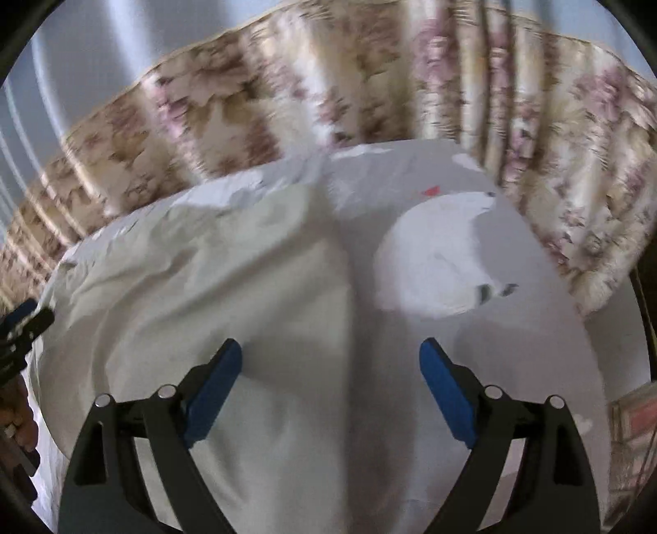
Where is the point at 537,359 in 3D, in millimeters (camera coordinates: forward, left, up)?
(112, -132, -58)

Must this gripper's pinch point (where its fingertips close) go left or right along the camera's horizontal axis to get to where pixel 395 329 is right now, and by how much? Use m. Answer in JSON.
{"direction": "right", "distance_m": 0.040}

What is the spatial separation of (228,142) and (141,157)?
220 millimetres

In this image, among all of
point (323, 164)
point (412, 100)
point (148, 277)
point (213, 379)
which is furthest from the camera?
point (412, 100)

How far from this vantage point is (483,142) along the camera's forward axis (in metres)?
0.333

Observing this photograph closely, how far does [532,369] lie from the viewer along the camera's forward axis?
0.110 meters

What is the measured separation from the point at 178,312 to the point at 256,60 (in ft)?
1.340

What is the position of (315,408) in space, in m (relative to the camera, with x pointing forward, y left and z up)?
(0.120, 0.008, -0.075)

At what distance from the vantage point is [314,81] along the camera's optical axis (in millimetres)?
287

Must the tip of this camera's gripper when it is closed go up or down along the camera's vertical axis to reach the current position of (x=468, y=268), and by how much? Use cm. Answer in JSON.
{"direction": "up", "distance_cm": 3.7}

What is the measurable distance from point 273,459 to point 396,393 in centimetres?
7.7

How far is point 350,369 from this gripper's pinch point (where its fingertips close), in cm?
2.5

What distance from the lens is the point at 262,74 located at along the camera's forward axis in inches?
12.79

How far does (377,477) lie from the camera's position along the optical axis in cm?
9.7

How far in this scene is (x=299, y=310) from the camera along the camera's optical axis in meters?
0.153

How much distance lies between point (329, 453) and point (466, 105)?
443 mm

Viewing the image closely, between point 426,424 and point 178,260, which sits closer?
point 426,424

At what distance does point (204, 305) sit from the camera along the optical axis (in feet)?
0.535

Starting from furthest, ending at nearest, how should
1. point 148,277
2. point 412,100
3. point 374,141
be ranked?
1. point 374,141
2. point 412,100
3. point 148,277

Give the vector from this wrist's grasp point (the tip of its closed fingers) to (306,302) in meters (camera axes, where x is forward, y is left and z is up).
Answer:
(0.027, 0.016, 0.015)

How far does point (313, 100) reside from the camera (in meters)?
0.316

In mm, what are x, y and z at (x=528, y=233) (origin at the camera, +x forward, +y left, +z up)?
(175, -180, 32)

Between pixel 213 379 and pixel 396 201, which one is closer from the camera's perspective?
pixel 213 379

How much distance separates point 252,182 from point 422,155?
0.227 metres

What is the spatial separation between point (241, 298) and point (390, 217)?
0.465 ft

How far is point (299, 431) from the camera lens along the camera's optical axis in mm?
112
